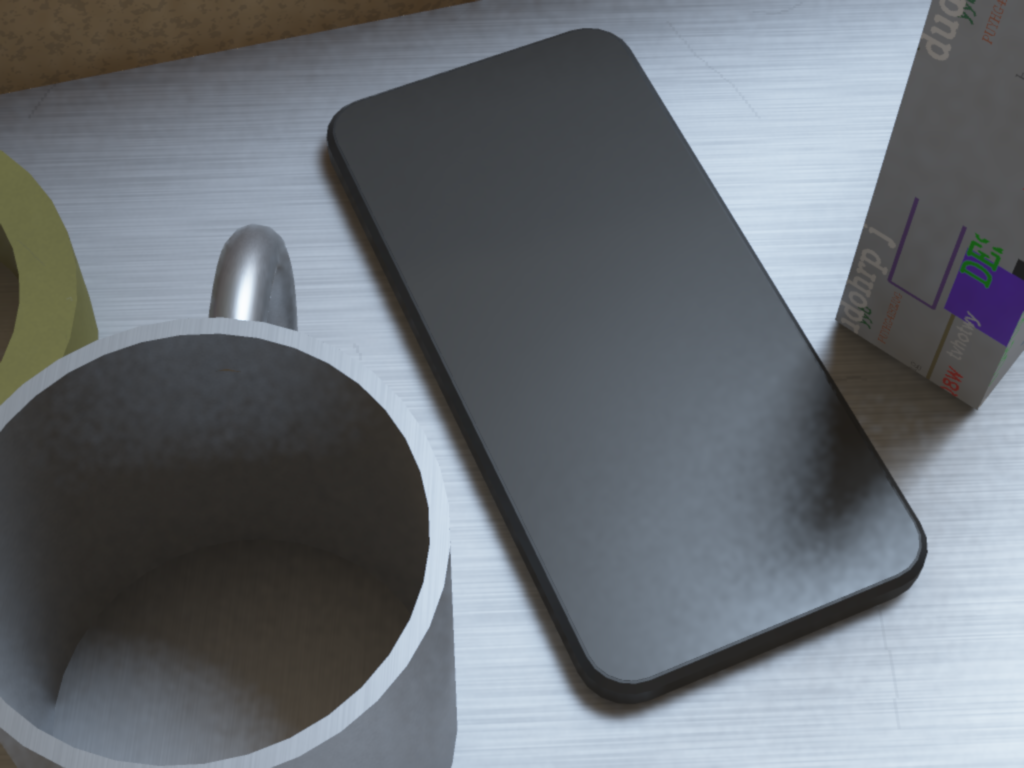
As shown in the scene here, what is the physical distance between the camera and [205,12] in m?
0.41

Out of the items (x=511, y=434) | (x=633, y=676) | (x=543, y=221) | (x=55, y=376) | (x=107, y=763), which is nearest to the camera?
(x=107, y=763)

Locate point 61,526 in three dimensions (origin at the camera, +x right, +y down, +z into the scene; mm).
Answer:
(-77, 24, 310)

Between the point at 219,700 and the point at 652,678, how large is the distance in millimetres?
79

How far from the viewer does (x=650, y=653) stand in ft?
1.10

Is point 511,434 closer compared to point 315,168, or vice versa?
point 511,434

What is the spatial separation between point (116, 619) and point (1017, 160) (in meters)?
0.18

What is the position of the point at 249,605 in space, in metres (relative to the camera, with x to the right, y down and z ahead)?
(-0.049, 0.042, 0.343)

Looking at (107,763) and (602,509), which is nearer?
(107,763)

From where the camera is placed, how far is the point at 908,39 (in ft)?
1.38

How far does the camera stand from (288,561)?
34.7 centimetres

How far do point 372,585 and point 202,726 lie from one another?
1.61 inches

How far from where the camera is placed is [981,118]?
310 millimetres

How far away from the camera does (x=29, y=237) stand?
14.21 inches

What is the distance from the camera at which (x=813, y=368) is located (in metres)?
0.37

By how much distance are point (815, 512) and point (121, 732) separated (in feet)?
0.45

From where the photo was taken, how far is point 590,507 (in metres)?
0.35

